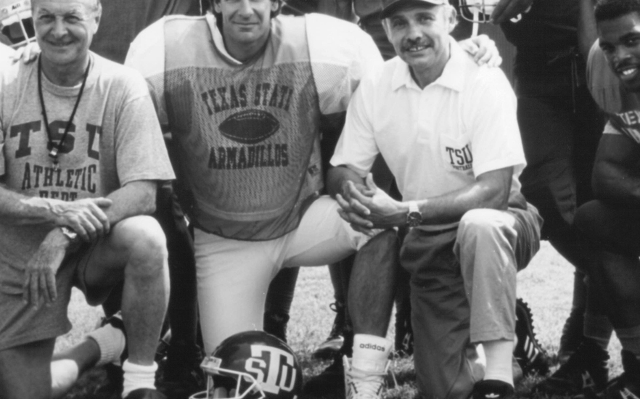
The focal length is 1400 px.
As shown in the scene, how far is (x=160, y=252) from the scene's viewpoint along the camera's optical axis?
5247mm

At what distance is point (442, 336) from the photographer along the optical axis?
5475mm

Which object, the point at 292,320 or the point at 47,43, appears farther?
the point at 292,320

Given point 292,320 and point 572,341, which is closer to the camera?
point 572,341

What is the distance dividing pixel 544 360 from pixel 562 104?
3.99 feet

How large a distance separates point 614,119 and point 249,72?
1.45 meters

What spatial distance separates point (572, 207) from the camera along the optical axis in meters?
6.42

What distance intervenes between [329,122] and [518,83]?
4.31 ft

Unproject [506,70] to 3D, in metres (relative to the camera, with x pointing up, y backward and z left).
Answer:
(1.03, -11.22, -1.48)

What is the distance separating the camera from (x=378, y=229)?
17.9 ft

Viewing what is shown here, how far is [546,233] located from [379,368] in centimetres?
152

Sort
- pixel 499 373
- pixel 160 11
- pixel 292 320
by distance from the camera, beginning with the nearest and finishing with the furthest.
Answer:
pixel 499 373 → pixel 160 11 → pixel 292 320

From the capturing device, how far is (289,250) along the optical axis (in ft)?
18.8

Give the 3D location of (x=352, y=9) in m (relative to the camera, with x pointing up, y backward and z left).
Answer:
(0.89, -6.51, -0.15)

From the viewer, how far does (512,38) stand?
668 centimetres

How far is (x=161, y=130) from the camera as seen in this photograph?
18.5 ft

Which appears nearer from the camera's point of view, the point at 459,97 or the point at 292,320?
the point at 459,97

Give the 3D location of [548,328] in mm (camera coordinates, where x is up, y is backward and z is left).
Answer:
(-659, -7320, -1169)

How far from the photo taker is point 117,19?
612 centimetres

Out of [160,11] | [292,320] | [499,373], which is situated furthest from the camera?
[292,320]

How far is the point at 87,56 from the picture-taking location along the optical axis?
211 inches

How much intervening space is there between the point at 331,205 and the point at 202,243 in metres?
0.56

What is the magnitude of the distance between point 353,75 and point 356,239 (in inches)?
26.7
